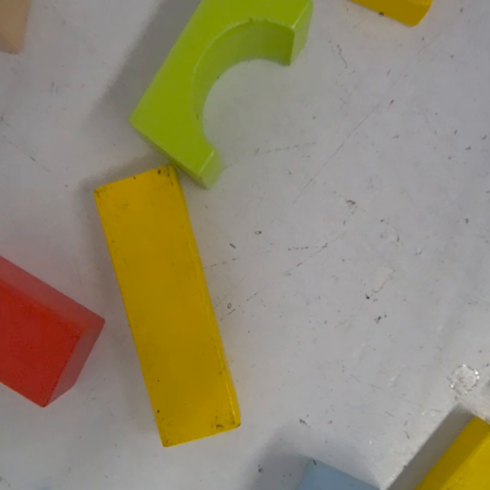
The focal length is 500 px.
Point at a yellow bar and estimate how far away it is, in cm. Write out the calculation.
Pixel: (139, 202)
Edges: (133, 176), (205, 436)
Size in pixels = √((205 − 133)² + (436 − 176)²) = 270 px
True size ≈ 9.0 cm
Distance = focal length × true size ÷ size in pixels = 500 × 9.0 ÷ 270 = 16.7 cm
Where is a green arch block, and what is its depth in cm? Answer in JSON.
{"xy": [249, 22], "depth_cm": 15.6}
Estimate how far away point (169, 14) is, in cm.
18.3
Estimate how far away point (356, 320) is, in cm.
18.9
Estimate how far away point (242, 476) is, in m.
0.197
